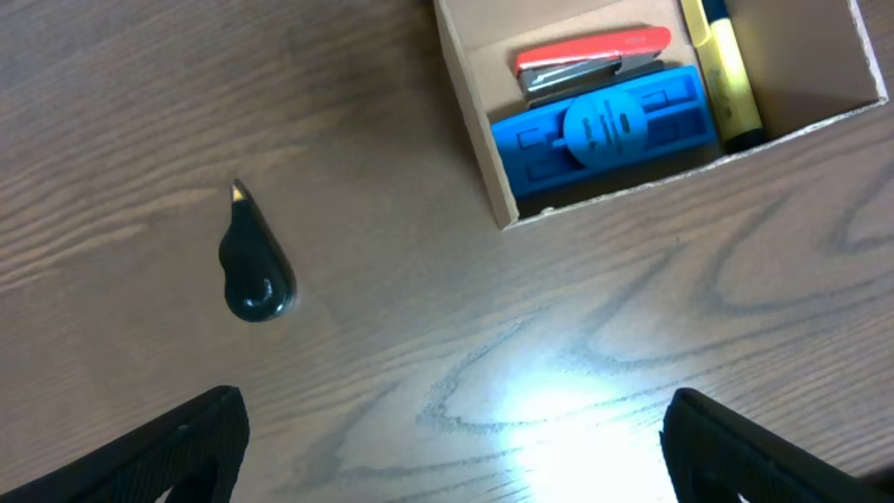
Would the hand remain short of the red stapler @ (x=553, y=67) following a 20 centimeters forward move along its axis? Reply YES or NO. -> YES
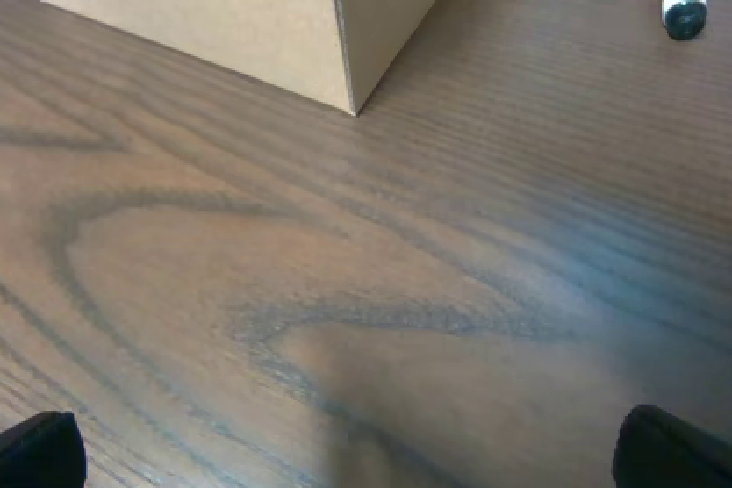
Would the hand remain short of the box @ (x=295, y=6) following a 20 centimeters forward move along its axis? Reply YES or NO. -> NO
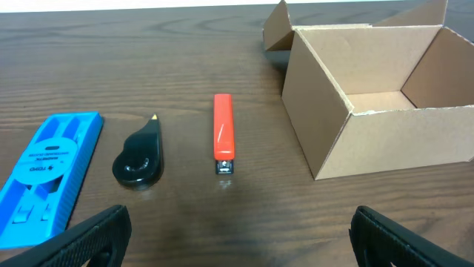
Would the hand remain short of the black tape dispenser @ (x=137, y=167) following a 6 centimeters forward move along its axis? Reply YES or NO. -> YES
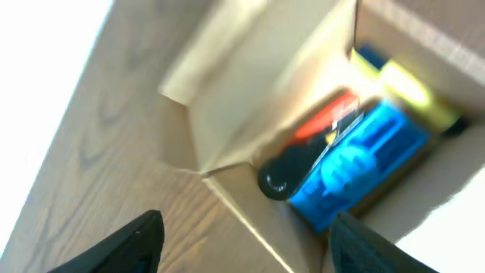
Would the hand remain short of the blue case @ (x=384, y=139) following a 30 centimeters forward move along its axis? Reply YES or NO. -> NO
